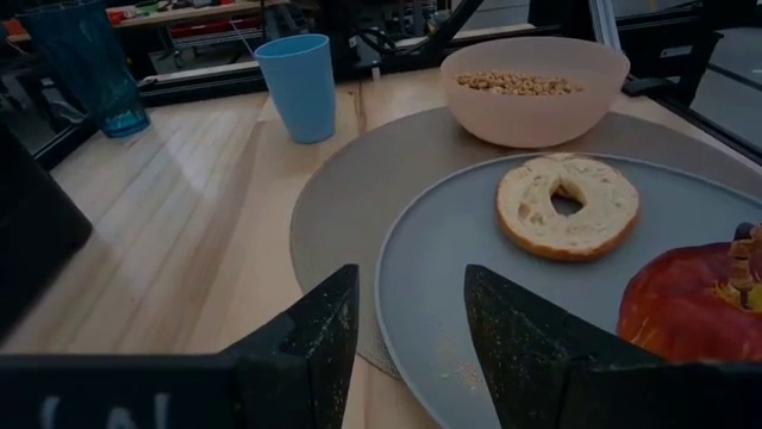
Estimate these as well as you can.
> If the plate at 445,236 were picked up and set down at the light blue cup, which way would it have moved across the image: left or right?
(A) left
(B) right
(A) left
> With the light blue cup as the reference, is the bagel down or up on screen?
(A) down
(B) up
(A) down
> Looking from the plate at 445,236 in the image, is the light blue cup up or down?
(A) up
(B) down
(A) up
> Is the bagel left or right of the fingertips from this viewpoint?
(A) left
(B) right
(B) right
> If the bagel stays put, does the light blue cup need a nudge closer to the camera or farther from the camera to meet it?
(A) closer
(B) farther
(A) closer
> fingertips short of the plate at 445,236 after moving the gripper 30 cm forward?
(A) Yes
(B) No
(B) No
